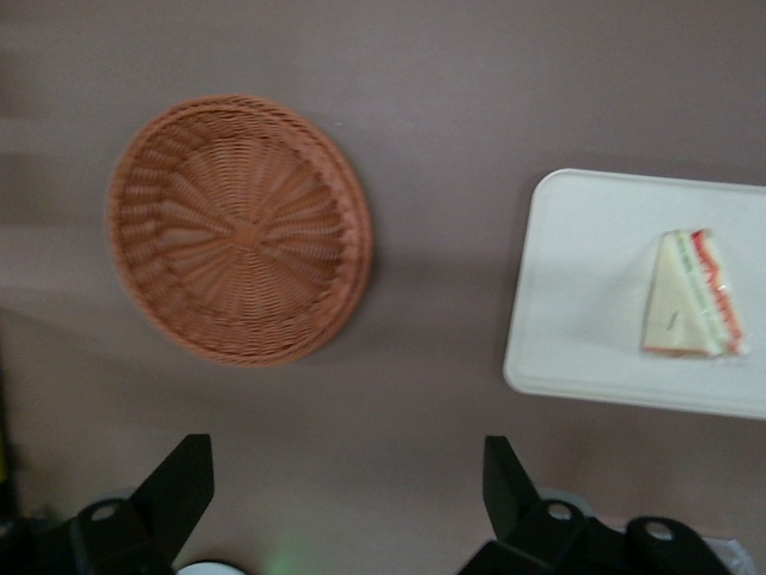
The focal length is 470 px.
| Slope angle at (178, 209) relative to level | 4° |
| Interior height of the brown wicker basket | 4cm |
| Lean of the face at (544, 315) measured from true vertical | 90° |
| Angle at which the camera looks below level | 75° |
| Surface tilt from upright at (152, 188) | 34° |
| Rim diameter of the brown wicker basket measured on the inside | 27cm |
